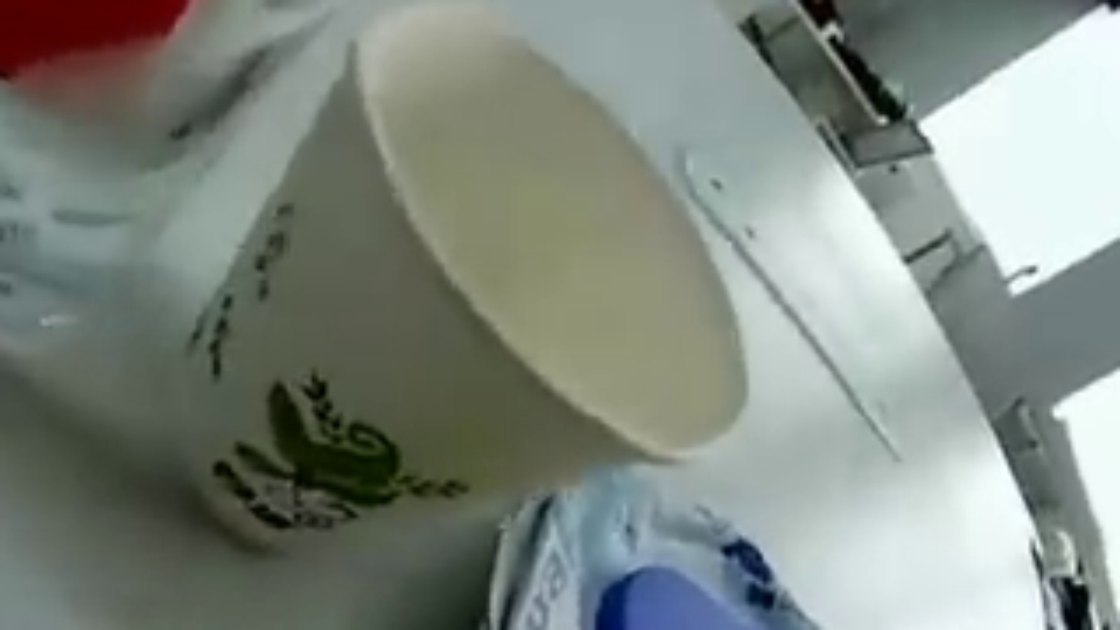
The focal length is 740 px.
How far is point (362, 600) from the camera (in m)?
0.141
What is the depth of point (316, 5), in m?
0.065
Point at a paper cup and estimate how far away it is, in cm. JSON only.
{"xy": [474, 309], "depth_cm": 7.0}
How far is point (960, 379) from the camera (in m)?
1.015
